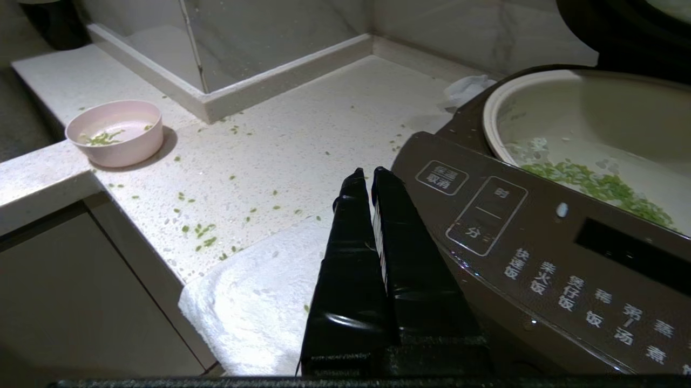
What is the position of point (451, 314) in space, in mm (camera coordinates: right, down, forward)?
(21, 25, 74)

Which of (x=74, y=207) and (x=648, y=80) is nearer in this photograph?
(x=648, y=80)

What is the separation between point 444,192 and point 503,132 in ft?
0.554

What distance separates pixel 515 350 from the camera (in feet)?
0.491

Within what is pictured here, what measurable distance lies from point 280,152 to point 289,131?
0.176ft

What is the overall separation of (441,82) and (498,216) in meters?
0.568

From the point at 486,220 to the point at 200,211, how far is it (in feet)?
1.169

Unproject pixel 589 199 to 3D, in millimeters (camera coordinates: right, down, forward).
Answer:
(118, 2, 174)

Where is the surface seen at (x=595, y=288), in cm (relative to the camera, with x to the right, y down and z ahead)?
(10.3, 4.0, 14.9)

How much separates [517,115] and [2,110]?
987 mm

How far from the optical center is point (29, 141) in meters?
0.787

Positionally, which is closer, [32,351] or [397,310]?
[397,310]

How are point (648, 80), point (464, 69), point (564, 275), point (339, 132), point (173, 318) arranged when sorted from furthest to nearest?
point (173, 318) > point (464, 69) > point (339, 132) > point (648, 80) > point (564, 275)

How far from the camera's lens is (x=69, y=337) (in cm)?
61.2

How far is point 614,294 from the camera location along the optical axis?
5.78 inches

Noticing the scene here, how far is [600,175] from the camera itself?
368mm

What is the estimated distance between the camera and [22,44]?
2.436 ft

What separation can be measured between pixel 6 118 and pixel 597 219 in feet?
3.436

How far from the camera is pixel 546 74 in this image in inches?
13.02

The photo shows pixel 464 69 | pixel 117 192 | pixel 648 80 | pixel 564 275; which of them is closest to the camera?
pixel 564 275

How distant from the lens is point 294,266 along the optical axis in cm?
36.5

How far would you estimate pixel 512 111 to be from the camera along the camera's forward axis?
0.321 metres

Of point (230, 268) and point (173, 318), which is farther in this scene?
point (173, 318)
